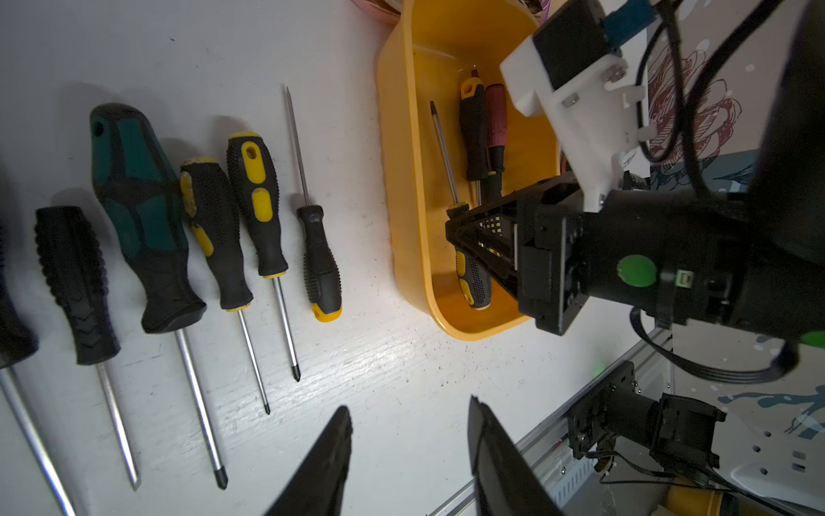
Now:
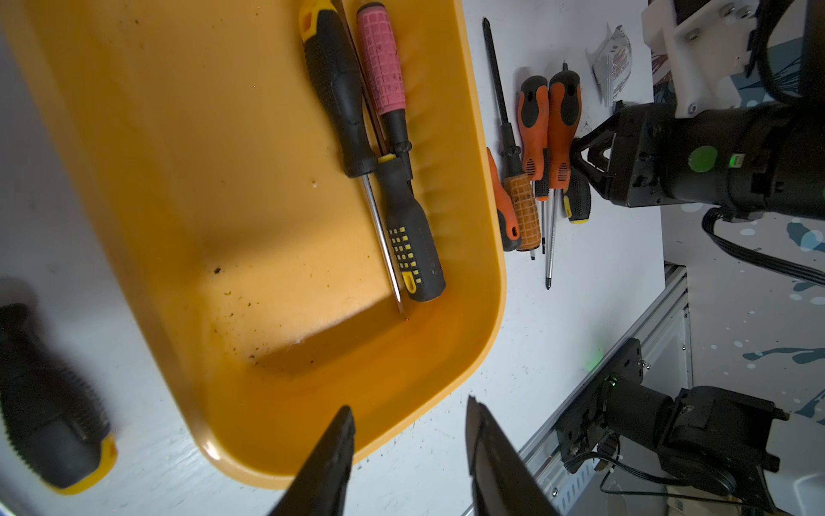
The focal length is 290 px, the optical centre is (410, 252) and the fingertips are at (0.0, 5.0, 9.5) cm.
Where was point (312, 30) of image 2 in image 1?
[471, 94]
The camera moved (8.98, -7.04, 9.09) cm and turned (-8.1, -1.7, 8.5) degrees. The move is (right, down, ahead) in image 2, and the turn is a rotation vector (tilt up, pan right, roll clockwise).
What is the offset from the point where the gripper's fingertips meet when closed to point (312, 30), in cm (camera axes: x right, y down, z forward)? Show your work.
In image 1: (471, 94)
Lens distortion: small
With the camera's turn undone = (471, 94) rotated by (8.1, 1.7, -8.5) degrees = (457, 26)
Shift in x = 457 - 312 = 145 px
Pixels from centre = 457 - 410 = 47 px
Depth = (focal length * move right - pixels from centre * move ahead) / shift = (290 * 8.98 - 47 * 9.09) / 145 = (2604.2 - 427.23) / 145 = 2176.97 / 145 = 15.0 cm
Right of the camera ~ -5.1 cm
Down from the camera ~ -10.8 cm
From the fingertips = (right, down, depth) - fingertips = (-5.1, -10.8, 15.0) - (0.0, 5.0, 9.5) = (-5.1, -15.8, 5.5) cm
Would the fingertips close on that exact spot? no
